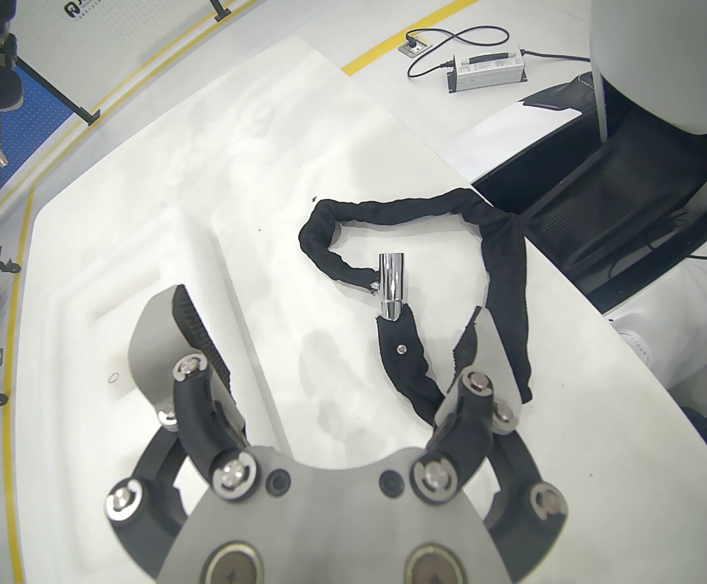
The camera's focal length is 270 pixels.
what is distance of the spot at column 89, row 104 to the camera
approx. 205.7 centimetres
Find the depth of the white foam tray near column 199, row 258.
approx. 25.3 centimetres
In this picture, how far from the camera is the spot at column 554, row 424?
approx. 16.0 centimetres
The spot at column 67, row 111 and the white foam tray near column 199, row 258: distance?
approx. 318.9 centimetres
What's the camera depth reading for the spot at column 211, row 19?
approx. 202.7 centimetres
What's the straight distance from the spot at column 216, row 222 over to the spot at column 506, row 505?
approx. 34.6 centimetres
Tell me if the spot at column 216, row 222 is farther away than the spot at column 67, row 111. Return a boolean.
false
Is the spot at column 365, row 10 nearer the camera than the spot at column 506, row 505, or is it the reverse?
the spot at column 506, row 505
